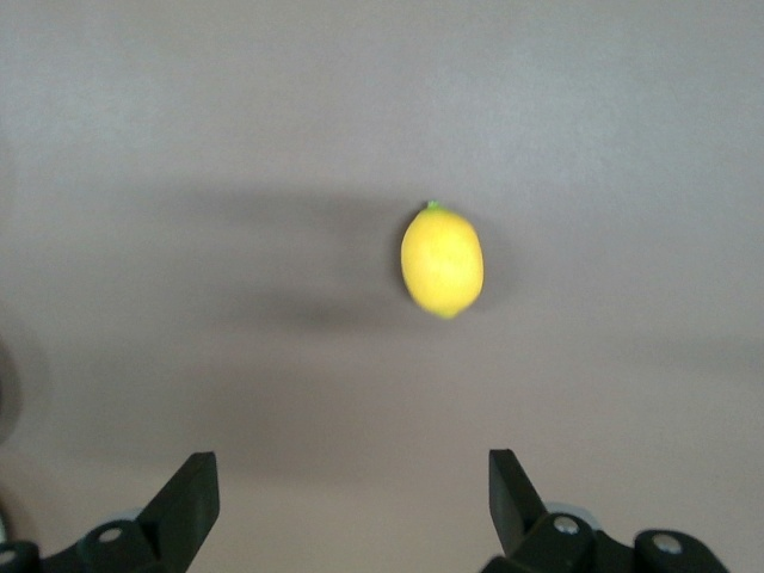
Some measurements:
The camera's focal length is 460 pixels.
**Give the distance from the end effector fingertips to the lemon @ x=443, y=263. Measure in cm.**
18.3 centimetres

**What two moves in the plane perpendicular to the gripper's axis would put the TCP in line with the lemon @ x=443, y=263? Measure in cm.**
right: 5.3 centimetres, then up: 5.8 centimetres

